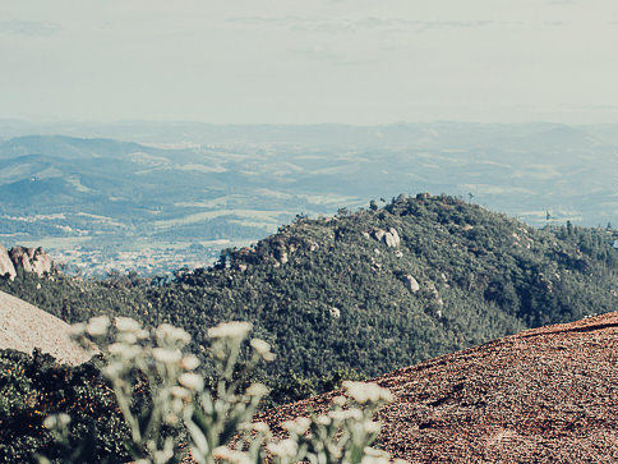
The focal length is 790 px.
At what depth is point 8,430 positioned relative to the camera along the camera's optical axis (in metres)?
18.0

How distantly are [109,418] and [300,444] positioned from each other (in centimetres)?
1494

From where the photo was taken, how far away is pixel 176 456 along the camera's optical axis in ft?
8.03

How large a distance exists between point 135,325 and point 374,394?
73 cm

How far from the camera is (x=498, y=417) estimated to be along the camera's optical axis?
6.95m

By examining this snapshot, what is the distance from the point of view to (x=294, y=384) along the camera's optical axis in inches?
1579

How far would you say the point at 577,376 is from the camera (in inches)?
302

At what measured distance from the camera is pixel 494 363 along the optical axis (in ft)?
28.6

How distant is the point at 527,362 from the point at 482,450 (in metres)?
2.51

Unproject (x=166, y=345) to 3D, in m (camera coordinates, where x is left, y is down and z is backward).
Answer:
(0.43, 0.37, -2.58)

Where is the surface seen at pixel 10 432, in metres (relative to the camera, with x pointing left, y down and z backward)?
(6.14, 4.32, -17.80)

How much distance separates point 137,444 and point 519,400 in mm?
5620

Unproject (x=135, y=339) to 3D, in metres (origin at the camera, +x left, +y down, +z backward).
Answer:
(0.49, 0.32, -2.42)

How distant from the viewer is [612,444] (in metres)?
5.89

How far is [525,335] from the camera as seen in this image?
1039 cm

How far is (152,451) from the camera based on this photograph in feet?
7.21
